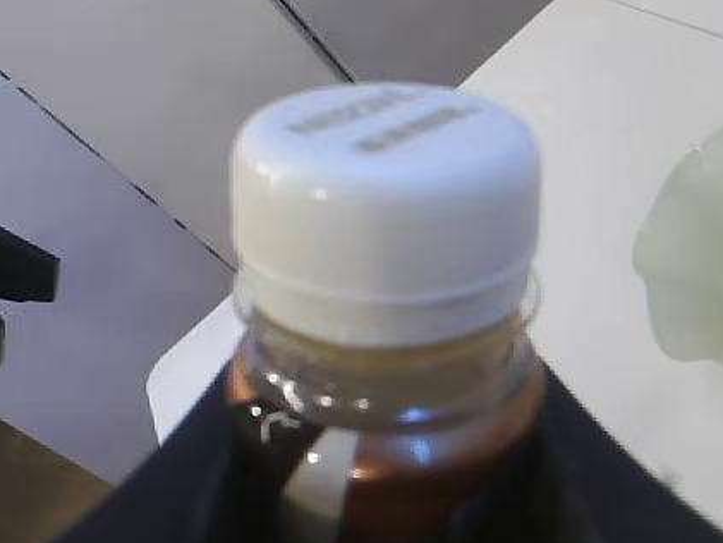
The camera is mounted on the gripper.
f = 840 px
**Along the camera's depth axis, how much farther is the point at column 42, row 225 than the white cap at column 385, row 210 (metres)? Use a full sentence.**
The camera's distance to the point at column 42, row 225 is greater than its distance to the white cap at column 385, row 210 by 1.37m.

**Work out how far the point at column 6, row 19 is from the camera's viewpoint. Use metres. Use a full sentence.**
From where the picture was taken, the point at column 6, row 19 is about 1.25m away.

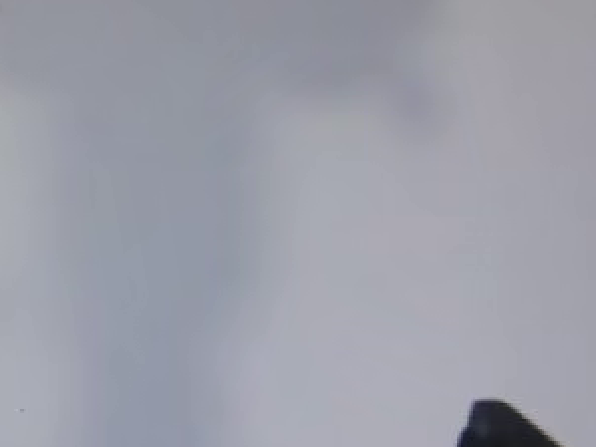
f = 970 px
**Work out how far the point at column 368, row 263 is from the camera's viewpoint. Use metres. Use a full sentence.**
From where the picture was taken, the point at column 368, row 263 is about 0.33m away.

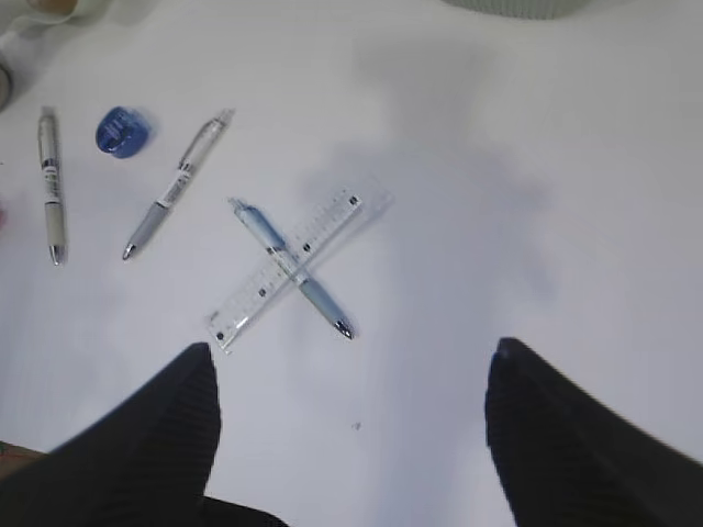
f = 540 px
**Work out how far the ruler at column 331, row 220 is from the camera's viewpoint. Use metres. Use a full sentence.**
From where the picture was taken, the ruler at column 331, row 220 is about 0.39m away.

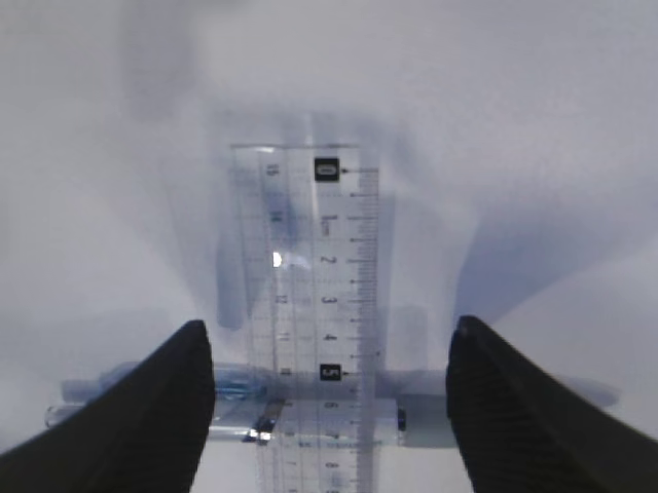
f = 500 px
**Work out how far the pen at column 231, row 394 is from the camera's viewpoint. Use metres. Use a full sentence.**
From where the picture was taken, the pen at column 231, row 394 is about 0.13m away.

